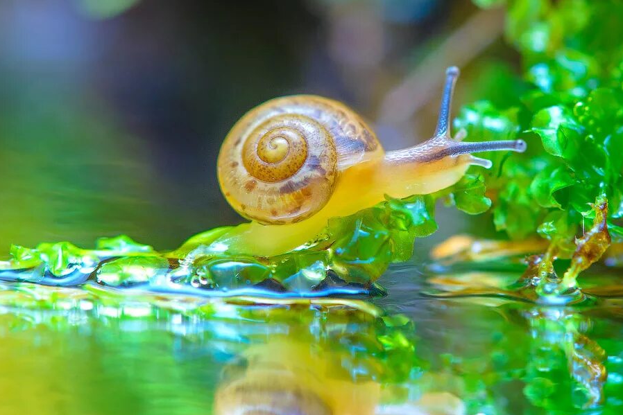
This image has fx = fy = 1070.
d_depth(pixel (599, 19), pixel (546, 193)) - 0.020 m
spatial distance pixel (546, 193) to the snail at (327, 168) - 0.015 m
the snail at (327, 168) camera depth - 0.076 m
